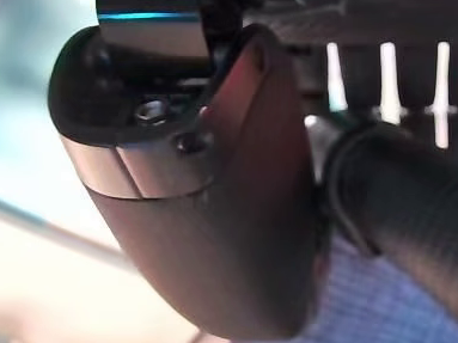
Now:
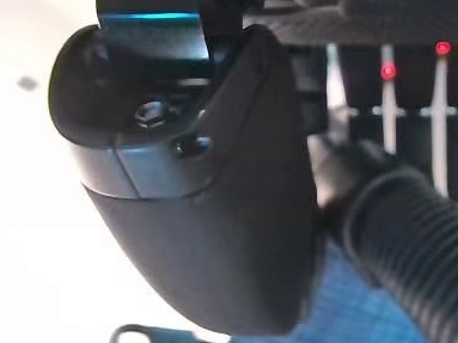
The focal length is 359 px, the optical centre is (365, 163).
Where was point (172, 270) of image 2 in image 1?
on the gripper
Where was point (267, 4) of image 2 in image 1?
on the gripper
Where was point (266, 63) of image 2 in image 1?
on the gripper
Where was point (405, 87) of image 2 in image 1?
moved
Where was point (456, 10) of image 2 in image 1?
on the gripper
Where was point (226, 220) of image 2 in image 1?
on the gripper
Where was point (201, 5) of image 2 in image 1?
on the gripper
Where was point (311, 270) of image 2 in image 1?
on the gripper
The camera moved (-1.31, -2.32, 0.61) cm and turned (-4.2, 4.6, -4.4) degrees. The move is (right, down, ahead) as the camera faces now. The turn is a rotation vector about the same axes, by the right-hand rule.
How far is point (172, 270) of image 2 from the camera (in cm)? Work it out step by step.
In image 1: it moves with the camera, so can't triangulate
Estimated depth ~ 7.2 cm
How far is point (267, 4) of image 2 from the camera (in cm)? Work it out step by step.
In image 1: it moves with the camera, so can't triangulate
Estimated depth ~ 6.9 cm
